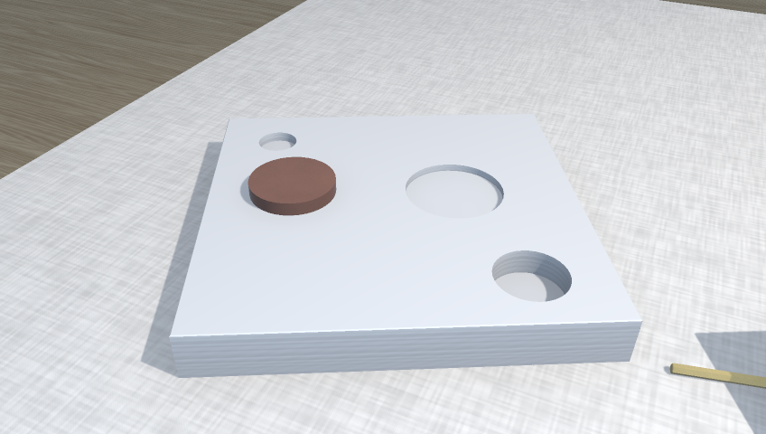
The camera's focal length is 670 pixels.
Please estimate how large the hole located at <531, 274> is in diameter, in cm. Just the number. 3.4
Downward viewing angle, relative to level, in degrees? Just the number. 35
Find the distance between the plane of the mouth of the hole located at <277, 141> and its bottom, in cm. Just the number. 0.5
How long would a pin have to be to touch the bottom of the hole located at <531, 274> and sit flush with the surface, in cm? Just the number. 1.3
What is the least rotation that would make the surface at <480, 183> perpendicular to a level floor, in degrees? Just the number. 90
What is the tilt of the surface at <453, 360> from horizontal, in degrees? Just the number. 90
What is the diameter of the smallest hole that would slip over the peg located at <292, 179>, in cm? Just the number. 4.4
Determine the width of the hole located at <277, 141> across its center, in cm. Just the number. 2.1
